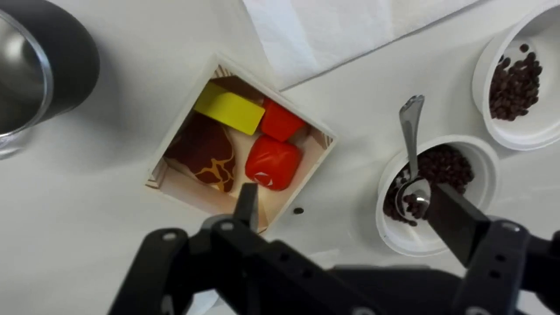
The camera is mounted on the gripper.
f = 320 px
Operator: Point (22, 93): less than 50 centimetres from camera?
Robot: yep
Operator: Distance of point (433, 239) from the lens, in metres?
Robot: 0.404 metres, roughly.
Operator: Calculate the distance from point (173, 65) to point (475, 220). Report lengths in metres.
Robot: That's roughly 0.272 metres.
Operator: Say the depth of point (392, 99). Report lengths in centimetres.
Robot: Approximately 35.5 centimetres.
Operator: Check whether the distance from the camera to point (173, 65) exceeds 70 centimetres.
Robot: nope
